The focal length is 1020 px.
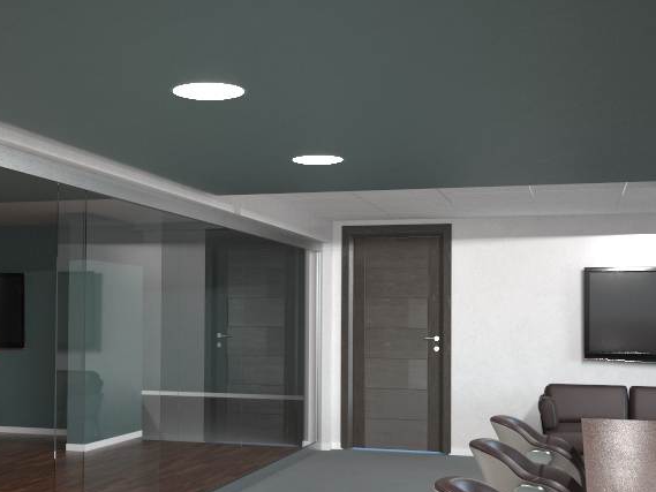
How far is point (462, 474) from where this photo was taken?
27.4 ft

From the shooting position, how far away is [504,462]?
13.1 feet

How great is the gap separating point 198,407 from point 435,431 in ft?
12.1

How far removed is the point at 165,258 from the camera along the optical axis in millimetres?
6001

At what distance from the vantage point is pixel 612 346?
920cm

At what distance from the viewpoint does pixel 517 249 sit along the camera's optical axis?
9.54 meters

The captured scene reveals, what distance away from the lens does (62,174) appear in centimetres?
473

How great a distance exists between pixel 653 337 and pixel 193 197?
4.76 metres

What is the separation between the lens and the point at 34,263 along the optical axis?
1066cm

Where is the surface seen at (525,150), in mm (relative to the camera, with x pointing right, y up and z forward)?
(899, 437, 4847)

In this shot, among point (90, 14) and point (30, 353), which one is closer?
point (90, 14)

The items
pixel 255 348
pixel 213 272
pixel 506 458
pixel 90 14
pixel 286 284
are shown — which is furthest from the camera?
pixel 286 284

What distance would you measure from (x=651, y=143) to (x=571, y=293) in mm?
4859

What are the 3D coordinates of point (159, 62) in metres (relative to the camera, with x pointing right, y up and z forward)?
(-0.52, 0.56, 3.14)

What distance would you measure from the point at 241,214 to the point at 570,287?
11.9ft

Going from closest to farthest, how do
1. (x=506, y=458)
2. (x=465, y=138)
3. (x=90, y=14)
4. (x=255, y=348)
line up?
(x=90, y=14)
(x=506, y=458)
(x=465, y=138)
(x=255, y=348)

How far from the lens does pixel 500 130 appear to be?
14.3 ft

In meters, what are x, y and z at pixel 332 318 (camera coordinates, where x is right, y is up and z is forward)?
(0.04, -0.70, 9.88)

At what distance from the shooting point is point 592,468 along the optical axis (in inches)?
152

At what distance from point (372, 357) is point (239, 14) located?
7.39 meters

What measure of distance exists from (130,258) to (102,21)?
2.94m

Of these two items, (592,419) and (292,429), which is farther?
(292,429)

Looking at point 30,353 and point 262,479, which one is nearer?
point 262,479
